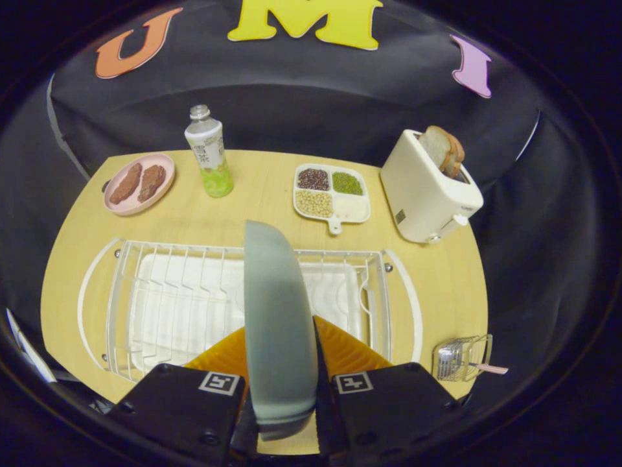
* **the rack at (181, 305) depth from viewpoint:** 26cm
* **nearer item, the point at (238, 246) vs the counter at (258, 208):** The point at (238, 246)
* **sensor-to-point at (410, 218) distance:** 37cm
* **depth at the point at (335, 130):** 52cm
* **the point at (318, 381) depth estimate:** 7cm
